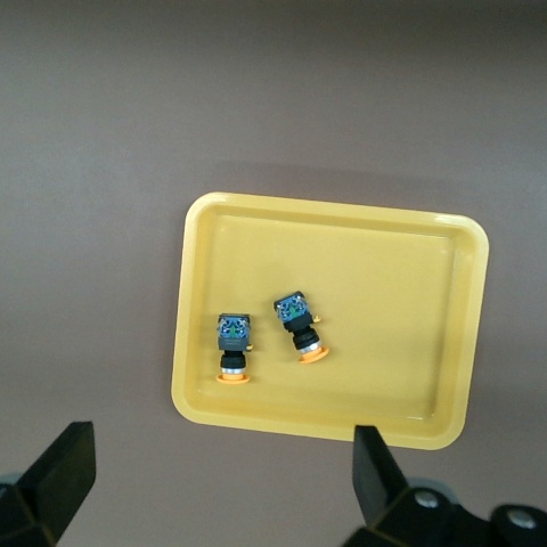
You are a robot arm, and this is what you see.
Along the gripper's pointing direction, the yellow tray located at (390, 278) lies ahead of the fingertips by 34.3 centimeters.
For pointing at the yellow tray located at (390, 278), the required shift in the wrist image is up.
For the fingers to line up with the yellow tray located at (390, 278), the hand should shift 16.5 centimeters right.
